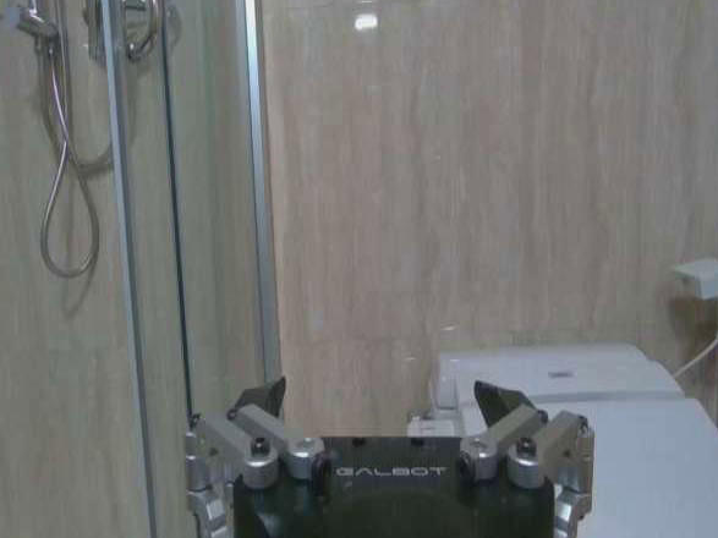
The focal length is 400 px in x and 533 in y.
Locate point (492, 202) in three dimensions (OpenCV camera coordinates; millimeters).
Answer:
(316, -119, 937)

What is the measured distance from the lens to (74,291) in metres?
0.994

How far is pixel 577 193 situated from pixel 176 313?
2.848 feet

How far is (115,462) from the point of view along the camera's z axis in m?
1.008

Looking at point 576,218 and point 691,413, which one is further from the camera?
point 576,218

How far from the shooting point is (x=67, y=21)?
947 millimetres

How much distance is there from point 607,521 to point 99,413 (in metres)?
1.106

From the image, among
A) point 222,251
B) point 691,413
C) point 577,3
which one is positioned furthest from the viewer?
point 577,3

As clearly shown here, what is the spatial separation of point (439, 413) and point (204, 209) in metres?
0.523

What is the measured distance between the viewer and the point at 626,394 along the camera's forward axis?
63.3cm

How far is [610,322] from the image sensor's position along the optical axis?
0.915 meters

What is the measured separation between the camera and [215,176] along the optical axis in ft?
2.496

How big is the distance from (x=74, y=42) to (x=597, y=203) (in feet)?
4.182

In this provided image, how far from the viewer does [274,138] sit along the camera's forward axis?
964mm

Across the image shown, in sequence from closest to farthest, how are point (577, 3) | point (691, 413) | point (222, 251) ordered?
point (691, 413) → point (222, 251) → point (577, 3)

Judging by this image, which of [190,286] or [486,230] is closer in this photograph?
[190,286]

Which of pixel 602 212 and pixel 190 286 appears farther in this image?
pixel 602 212

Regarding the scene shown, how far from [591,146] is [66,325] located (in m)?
1.322

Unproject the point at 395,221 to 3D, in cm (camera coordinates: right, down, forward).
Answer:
(8.6, -8.5, 95.4)

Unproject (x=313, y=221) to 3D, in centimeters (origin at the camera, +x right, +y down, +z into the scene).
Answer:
(-11.2, -8.6, 96.5)

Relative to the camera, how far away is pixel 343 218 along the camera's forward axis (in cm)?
96.1

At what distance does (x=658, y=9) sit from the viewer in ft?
2.908

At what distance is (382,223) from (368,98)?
0.743 feet
